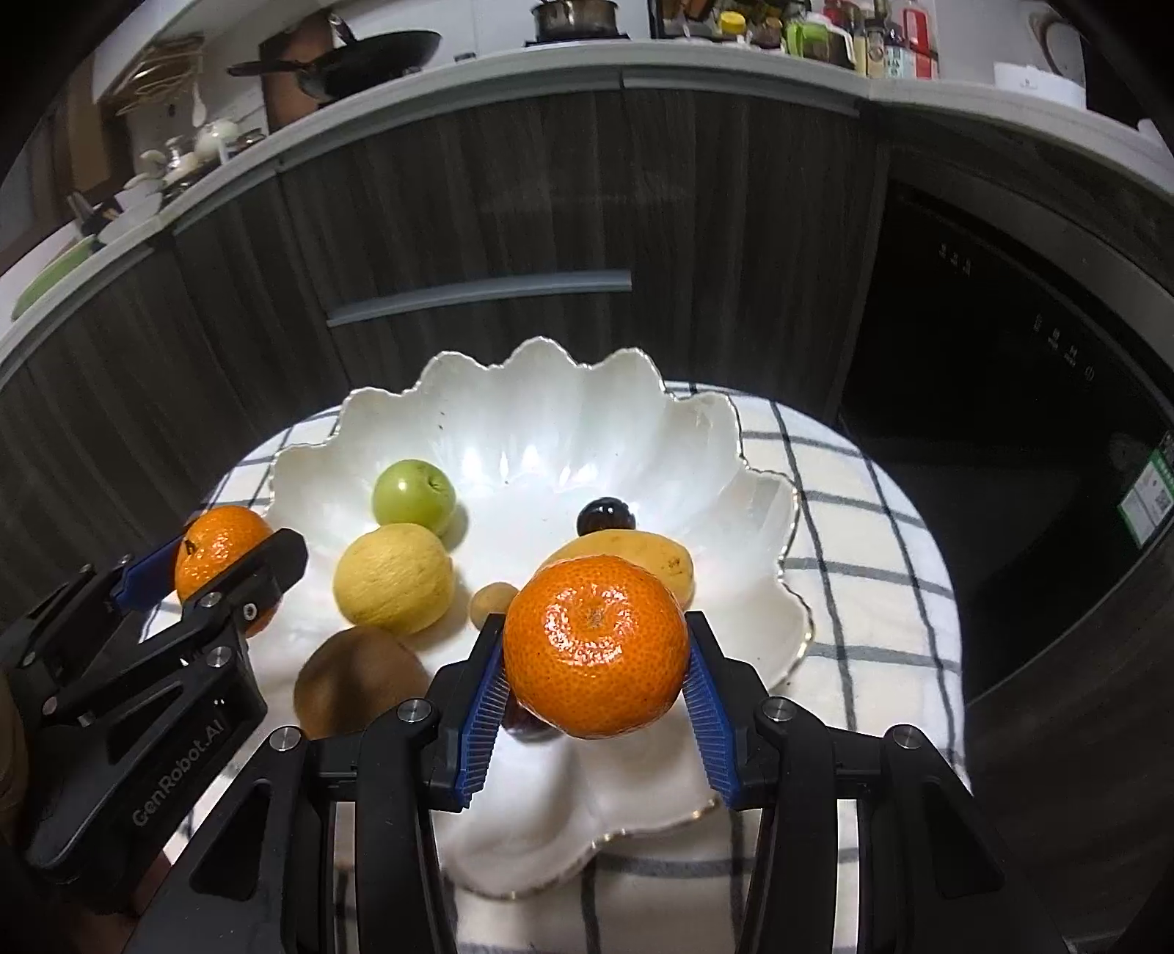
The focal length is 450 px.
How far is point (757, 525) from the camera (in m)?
0.19
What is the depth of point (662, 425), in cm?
24.4
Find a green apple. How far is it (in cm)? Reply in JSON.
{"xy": [413, 496], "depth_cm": 22.1}
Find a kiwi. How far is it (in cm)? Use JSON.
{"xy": [353, 679], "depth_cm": 15.0}
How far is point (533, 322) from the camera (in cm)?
73.5
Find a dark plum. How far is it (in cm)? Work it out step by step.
Position in the image: (606, 516)
Opposite edges: (576, 519), (629, 511)
Apparent size = √((629 − 576)² + (519 − 511)²) = 54 px
Physical size ≈ 2.7 cm
Distance from the camera = focal length × physical size / apparent size = 450 × 2.7 / 54 = 22.5 cm
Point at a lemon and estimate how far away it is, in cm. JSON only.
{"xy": [393, 580], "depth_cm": 18.2}
